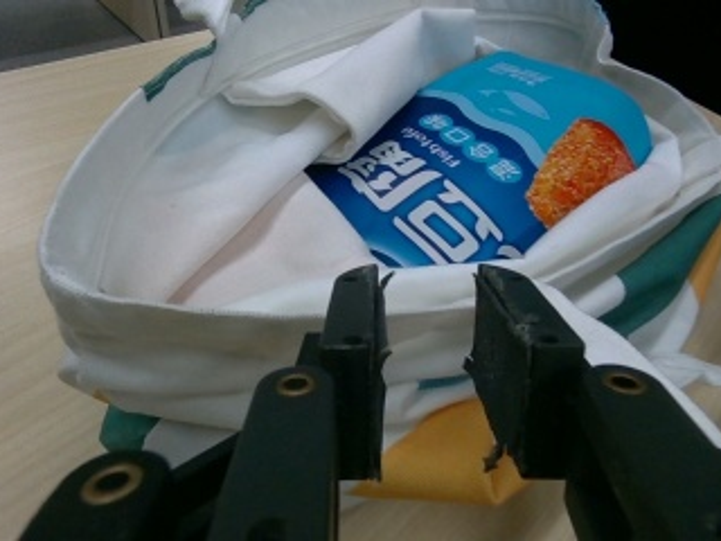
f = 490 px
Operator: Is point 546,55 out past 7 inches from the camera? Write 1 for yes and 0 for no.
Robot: 1
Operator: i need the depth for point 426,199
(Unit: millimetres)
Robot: About 217 millimetres.
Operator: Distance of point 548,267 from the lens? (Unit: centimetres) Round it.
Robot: 17 centimetres.
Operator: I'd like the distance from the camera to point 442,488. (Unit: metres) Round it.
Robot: The camera is 0.14 metres from point 442,488.
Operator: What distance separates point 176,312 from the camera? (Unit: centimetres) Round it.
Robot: The depth is 12 centimetres.
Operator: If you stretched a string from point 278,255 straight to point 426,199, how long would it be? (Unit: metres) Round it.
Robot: It comes to 0.07 metres.
